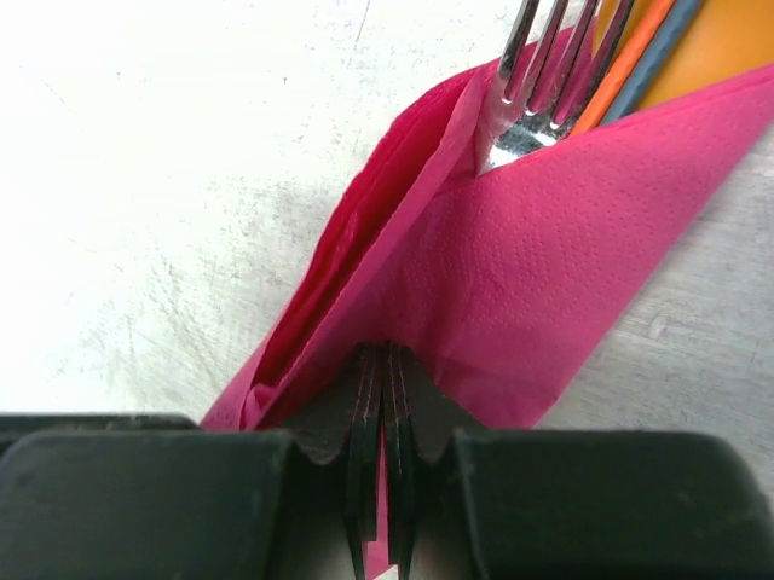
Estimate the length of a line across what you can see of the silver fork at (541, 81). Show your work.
Physical span ≈ 2.5 cm
Edge pixels: (498, 65), (589, 99)
Span in pixels = √((589 - 498)² + (99 - 65)²) = 97 px
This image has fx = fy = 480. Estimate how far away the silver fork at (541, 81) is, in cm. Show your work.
Distance = focal length × physical span / span in pixels = 480 × 2.5 / 97 = 12.4 cm
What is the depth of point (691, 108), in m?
0.102
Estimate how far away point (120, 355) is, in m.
0.259
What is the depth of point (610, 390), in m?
0.126
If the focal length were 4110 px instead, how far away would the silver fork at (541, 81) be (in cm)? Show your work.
Distance = focal length × physical span / span in pixels = 4110 × 2.5 / 97 = 105.9 cm
